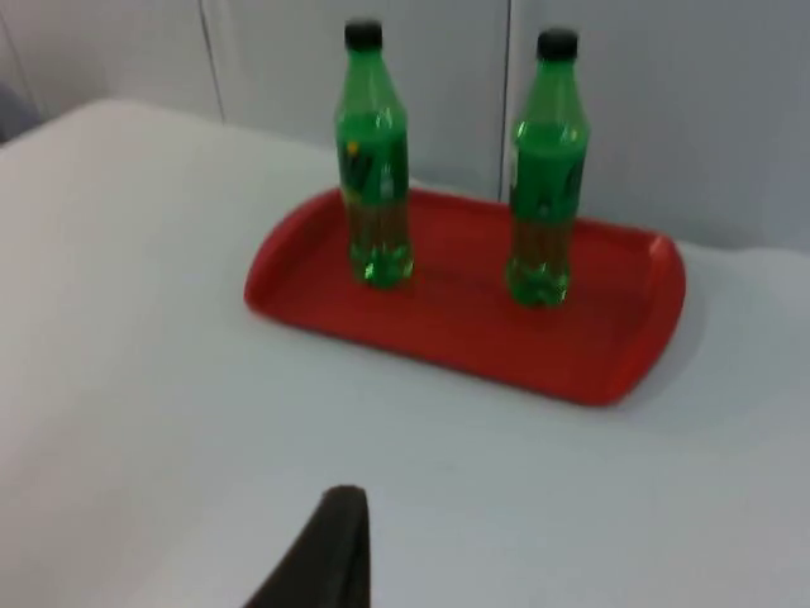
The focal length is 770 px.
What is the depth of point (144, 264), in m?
0.776
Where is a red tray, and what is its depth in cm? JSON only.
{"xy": [584, 351], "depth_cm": 65.1}
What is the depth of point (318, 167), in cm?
92.6
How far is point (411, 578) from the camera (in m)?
0.490
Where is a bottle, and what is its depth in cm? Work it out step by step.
Pixel: (552, 132)
Edge pixels: (543, 304), (555, 29)
Size in the image = sqrt((555 - 543)^2 + (304 - 29)^2) = 275 px
True size: about 23.2 cm
Depth = focal length * true size / size in the image = 770 * 23.2 / 275 = 65.0 cm
